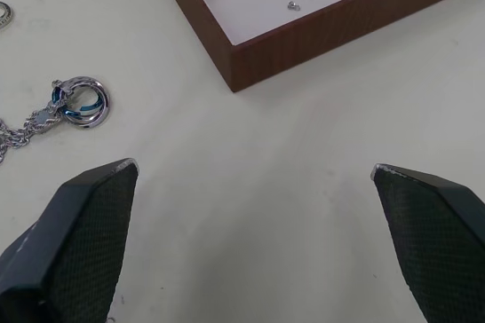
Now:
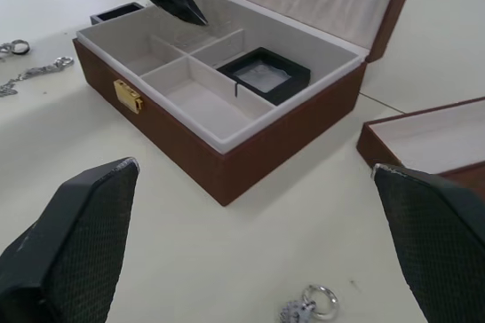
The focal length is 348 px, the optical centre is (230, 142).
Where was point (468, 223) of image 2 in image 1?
on the gripper
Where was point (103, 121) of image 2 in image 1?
out of view
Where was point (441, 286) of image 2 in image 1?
on the gripper
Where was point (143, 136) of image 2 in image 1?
out of view
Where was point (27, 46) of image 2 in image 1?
out of view
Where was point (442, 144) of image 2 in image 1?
out of view
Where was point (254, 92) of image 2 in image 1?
out of view
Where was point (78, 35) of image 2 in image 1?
out of view
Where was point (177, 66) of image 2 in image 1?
out of view
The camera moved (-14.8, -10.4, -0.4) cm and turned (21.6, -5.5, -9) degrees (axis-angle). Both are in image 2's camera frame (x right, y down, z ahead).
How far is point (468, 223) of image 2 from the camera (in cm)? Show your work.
In image 1: it moves with the camera, so can't triangulate
Depth ≈ 6.5 cm
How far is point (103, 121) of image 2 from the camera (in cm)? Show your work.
In image 1: out of view, so can't triangulate
Depth ≈ 32.5 cm
